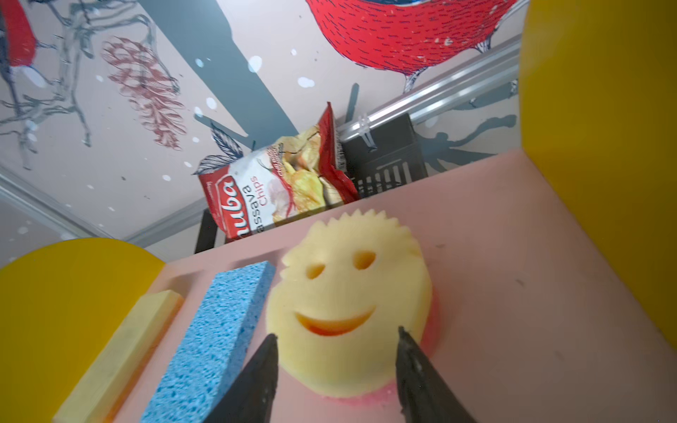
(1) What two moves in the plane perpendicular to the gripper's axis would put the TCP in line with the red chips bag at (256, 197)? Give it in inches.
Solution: left 4.8, down 2.2
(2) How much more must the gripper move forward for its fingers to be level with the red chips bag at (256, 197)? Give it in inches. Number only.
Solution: 10.2
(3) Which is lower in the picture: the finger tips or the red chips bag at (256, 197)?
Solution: the finger tips
